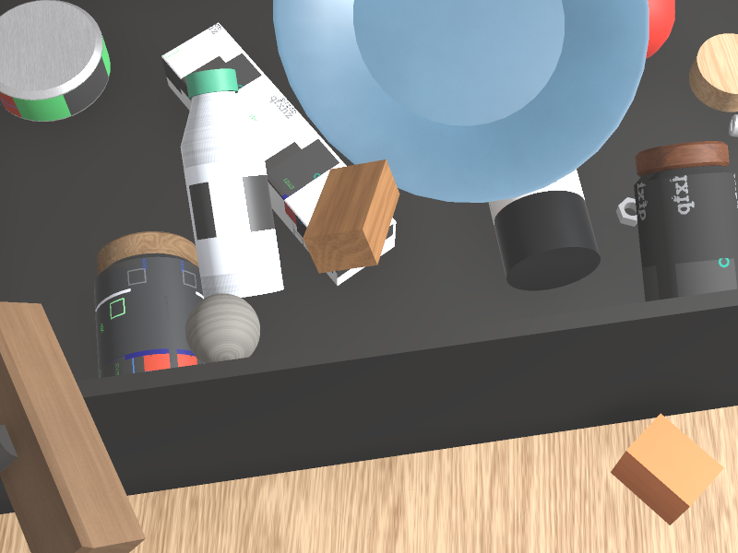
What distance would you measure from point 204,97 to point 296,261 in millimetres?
133

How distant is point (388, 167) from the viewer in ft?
2.089

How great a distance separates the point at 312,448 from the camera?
648 mm

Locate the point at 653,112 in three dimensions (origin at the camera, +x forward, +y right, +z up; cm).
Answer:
(79.5, 20.1, 11.6)

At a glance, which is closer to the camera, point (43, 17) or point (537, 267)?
point (537, 267)

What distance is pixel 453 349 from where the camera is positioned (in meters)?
0.541

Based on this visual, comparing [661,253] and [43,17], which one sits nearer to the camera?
[661,253]

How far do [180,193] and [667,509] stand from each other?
1.228 ft

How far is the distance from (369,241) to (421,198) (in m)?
0.176

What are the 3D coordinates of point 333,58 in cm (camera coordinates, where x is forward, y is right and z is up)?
(65.5, -2.1, 12.7)

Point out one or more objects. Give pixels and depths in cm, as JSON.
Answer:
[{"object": "jar", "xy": [686, 219], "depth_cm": 67.4}, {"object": "can", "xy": [51, 60], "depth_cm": 76.8}]

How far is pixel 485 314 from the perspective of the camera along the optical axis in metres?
0.726

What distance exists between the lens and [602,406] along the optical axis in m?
0.662

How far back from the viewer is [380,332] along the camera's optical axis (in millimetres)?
720

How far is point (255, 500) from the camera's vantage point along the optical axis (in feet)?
2.214

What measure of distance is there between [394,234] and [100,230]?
0.647 feet

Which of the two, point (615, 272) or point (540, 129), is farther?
point (615, 272)

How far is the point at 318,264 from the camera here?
1.997ft
